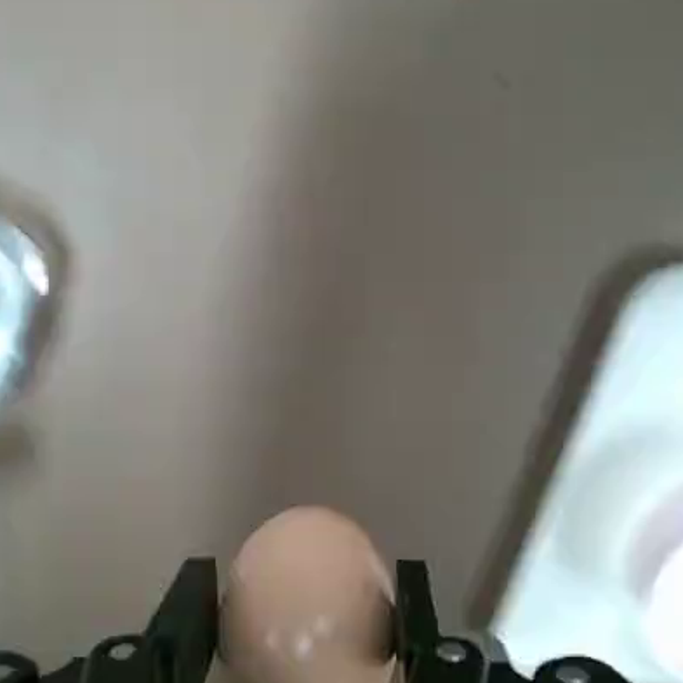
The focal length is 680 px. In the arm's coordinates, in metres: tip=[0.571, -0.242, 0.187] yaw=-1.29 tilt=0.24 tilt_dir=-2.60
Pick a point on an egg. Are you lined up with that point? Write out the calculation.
Egg: at (305, 628)
Where the gripper would land: (308, 593)
Gap right in the image ~ 0.000 m
Gap up in the image ~ 0.005 m, after correcting for the viewing angle (in raw pixels, the point is below the landing spot)
Image right, in the arm's axes = (cos(yaw), sin(yaw)) = (cos(-1.29), sin(-1.29)) = (0.277, -0.961)
Image up, in the arm's axes = (-sin(yaw), cos(yaw)) = (0.961, 0.277)
Move = gap right * image right + gap up * image up = 0.000 * (0.277, -0.961) + 0.005 * (0.961, 0.277) = (0.005, 0.001) m
Goal = tip + move = (0.571, -0.242) + (0.005, 0.001) = (0.576, -0.241) m
Distance to move = sqrt(0.005**2 + 0.001**2) = 0.005 m
Lined up (within 0.02 m)? 0.005 < 0.02, so yes
